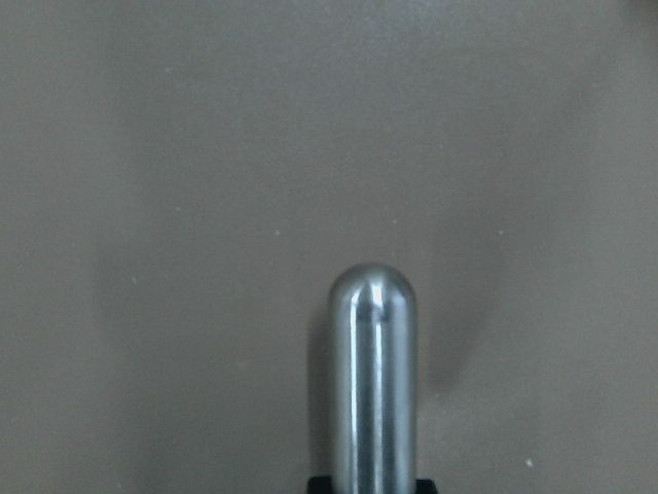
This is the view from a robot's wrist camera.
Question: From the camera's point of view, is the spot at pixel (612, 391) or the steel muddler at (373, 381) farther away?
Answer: The spot at pixel (612, 391)

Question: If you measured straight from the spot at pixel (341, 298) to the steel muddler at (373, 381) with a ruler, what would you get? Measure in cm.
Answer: 2.6 cm

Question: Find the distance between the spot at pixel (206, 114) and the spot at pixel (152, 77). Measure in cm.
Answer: 2.1 cm

